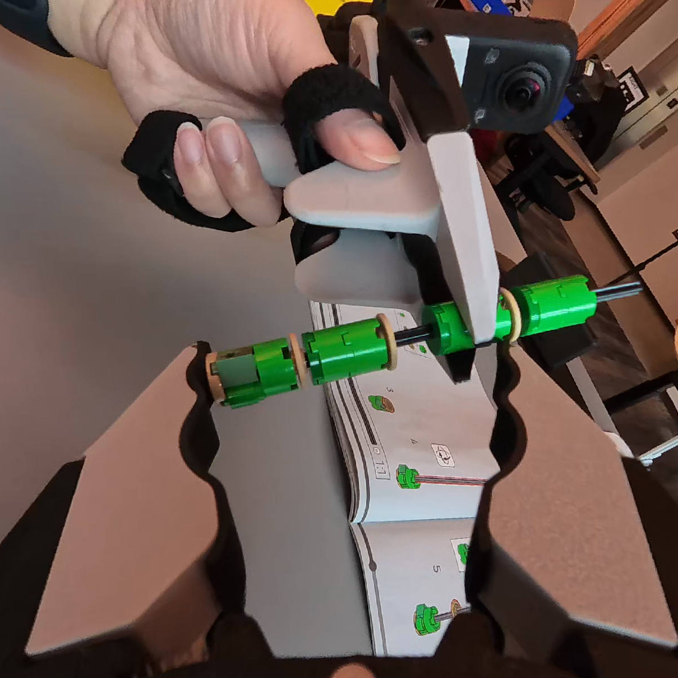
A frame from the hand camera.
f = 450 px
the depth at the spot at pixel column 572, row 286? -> ~0.137 m.
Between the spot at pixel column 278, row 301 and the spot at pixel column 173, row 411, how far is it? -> ~0.187 m.
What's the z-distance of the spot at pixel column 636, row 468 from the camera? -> ~0.080 m.
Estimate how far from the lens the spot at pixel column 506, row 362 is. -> ~0.117 m.
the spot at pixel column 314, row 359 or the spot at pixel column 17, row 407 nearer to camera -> The spot at pixel column 314, row 359.
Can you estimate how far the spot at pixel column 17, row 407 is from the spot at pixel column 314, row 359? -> ~0.115 m.
